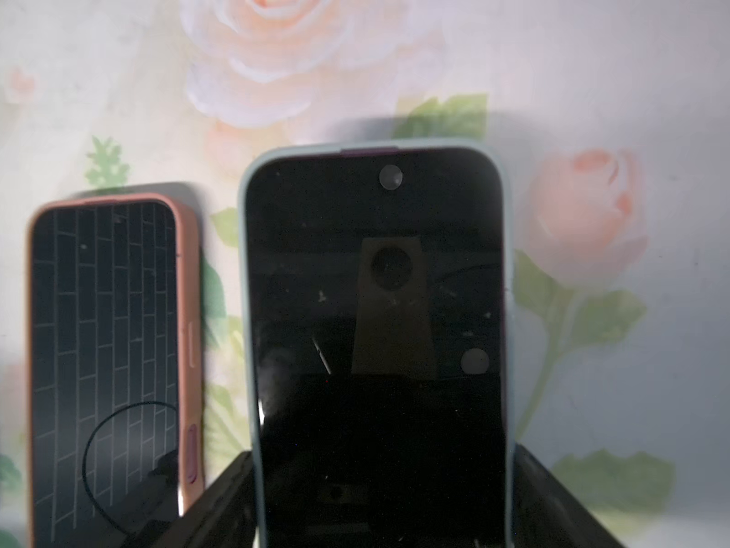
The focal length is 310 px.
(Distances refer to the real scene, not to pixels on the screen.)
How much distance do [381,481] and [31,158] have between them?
0.681ft

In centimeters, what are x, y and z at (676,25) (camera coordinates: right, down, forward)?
(11.2, -8.3, 11.0)

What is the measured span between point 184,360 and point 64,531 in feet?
0.286

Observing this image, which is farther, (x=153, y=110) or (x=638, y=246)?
(x=153, y=110)

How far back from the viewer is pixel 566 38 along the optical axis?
116 millimetres

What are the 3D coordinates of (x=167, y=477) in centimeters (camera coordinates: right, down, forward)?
(-8.0, 7.7, 12.4)

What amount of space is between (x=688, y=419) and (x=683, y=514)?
31mm

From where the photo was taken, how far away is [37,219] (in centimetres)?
13.2

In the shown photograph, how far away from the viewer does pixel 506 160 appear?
11.7cm

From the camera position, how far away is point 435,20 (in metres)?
0.125

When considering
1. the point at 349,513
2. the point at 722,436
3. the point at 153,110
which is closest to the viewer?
the point at 349,513

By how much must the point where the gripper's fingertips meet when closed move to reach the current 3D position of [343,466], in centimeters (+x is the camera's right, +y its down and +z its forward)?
(-0.9, -0.8, -1.5)

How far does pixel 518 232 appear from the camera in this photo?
11.5cm

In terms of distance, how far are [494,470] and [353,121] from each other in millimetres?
123

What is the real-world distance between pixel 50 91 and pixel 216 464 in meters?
0.181

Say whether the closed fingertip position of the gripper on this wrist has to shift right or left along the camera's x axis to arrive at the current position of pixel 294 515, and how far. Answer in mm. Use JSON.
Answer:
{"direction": "left", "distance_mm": 22}

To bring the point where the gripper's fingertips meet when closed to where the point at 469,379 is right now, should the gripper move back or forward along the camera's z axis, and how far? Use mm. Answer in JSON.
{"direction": "back", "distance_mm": 17}

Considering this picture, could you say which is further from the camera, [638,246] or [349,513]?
[638,246]

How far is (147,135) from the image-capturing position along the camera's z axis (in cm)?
14.4

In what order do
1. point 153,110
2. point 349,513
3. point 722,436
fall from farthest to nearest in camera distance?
point 153,110 → point 722,436 → point 349,513

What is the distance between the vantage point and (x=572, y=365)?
109mm

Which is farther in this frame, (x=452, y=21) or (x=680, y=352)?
(x=452, y=21)

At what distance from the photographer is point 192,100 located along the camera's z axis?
141 mm

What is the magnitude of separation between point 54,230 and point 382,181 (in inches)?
5.67

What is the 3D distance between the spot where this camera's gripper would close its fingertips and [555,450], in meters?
0.068

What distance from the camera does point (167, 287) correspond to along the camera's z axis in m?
0.129

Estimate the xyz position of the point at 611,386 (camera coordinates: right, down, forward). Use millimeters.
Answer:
(88, 38, 106)
